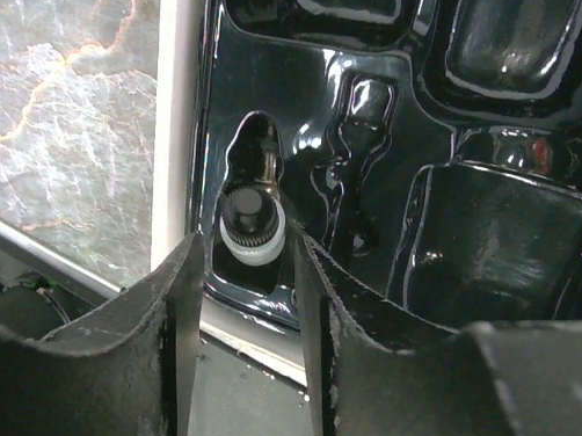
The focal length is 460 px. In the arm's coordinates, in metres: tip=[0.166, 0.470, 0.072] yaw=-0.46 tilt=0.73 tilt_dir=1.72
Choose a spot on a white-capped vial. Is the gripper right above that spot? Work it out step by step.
White-capped vial: at (252, 216)
Going straight down, the gripper lands at: (250, 245)
Offset right in the picture ~ 0.003 m
Offset up in the picture ~ 0.013 m
Picture right, in the arm's axes = (cos(yaw), sin(yaw)) = (cos(-0.46), sin(-0.46)) = (0.896, -0.444)
Picture up, in the arm's axes = (-sin(yaw), cos(yaw)) = (0.444, 0.896)
Move = offset right * picture right + offset up * picture up = 0.003 * (0.896, -0.444) + 0.013 * (0.444, 0.896) = (0.008, 0.010) m
New position = tip + move = (0.166, 0.470) + (0.008, 0.010) = (0.174, 0.480) m
Length of the move = sqrt(0.008**2 + 0.010**2) = 0.013 m
Lined up (within 0.02 m)? 0.013 < 0.02, so yes
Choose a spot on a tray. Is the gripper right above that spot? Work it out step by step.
Tray: at (489, 30)
Going straight down, the gripper lands at: (250, 245)
Offset right in the picture ~ 0.063 m
Offset up in the picture ~ 0.067 m
Picture right, in the arm's axes = (cos(yaw), sin(yaw)) = (cos(-0.46), sin(-0.46)) = (0.896, -0.444)
Picture up, in the arm's axes = (-sin(yaw), cos(yaw)) = (0.444, 0.896)
Move = offset right * picture right + offset up * picture up = 0.063 * (0.896, -0.444) + 0.067 * (0.444, 0.896) = (0.086, 0.032) m
New position = tip + move = (0.166, 0.470) + (0.086, 0.032) = (0.252, 0.502) m
Length of the move = sqrt(0.086**2 + 0.032**2) = 0.092 m
Lined up (within 0.02 m)? 0.092 >= 0.02, so no
